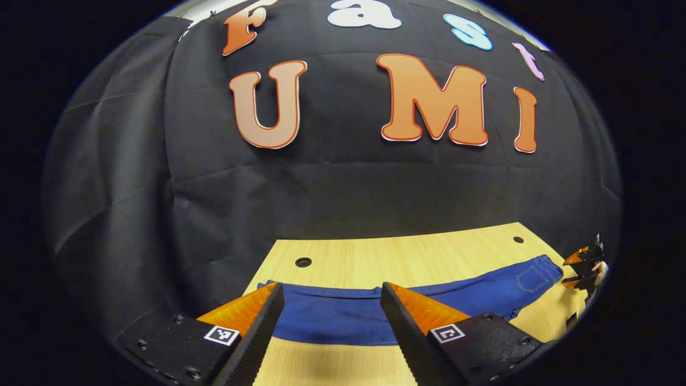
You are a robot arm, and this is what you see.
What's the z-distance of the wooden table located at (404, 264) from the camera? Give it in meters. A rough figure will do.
0.57
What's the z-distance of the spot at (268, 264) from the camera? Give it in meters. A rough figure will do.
0.60
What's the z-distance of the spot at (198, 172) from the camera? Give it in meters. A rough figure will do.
0.57
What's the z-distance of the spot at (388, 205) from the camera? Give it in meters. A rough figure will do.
0.66
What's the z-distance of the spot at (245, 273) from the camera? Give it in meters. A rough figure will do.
0.70
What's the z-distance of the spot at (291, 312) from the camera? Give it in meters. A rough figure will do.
0.38
